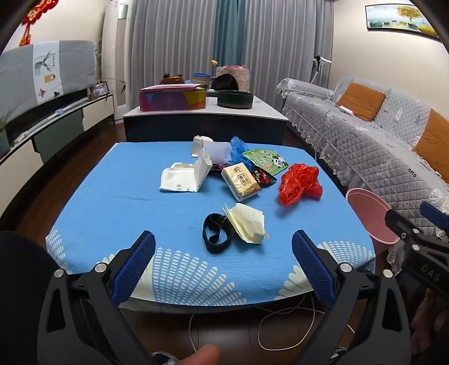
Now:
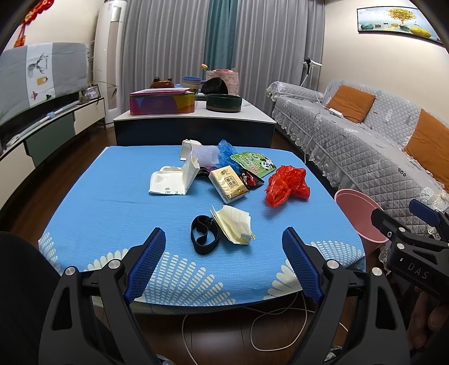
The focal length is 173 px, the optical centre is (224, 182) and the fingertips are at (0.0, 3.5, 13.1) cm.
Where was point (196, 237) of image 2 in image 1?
[208, 235]
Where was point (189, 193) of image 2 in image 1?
[201, 191]
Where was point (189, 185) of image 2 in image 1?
[200, 182]
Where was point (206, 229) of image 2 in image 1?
[218, 227]
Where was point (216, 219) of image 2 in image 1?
[229, 218]
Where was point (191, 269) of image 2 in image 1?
[203, 268]
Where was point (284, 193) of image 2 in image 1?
[297, 192]
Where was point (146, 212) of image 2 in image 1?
[158, 210]
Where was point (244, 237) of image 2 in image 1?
[257, 237]
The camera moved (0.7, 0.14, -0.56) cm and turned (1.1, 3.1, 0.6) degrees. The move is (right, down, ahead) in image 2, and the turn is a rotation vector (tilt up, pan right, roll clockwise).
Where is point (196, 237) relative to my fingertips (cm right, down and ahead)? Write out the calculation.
Match in image 1: (208, 235)
Lens distortion: small
Corrected for the turn = (208, 235) rotated by (-1.1, -3.1, -0.6) degrees = (199, 239)
Disparity in x = 199 - 196 = 3 px, too small to triangulate
Estimated depth ≈ 26.9 cm
Right of the camera ≈ -4.7 cm
Down from the camera ≈ 8.8 cm
From the fingertips = (right, down, depth) - fingertips = (-4.7, 8.8, 26.9) - (0.0, 3.5, 13.1) = (-4.7, 5.3, 13.8) cm
Between the fingers? no
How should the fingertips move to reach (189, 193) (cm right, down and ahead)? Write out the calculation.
Match in image 1: (201, 191)
Lens distortion: small
Corrected for the turn = (201, 191) rotated by (-1.1, -3.1, -0.6) degrees = (191, 195)
Disparity in x = 191 - 189 = 2 px, too small to triangulate
Estimated depth ≈ 36.6 cm
Right of the camera = (x - centre x) · depth / focal length = (189 - 224) · 36.6 / 173 = -7.4 cm
Down from the camera = (y - centre y) · depth / focal length = (193 - 182) · 36.6 / 173 = 2.3 cm
From the fingertips = (right, down, depth) - fingertips = (-7.4, 2.3, 36.6) - (0.0, 3.5, 13.1) = (-7.4, -1.2, 23.5) cm
Between the fingers? no
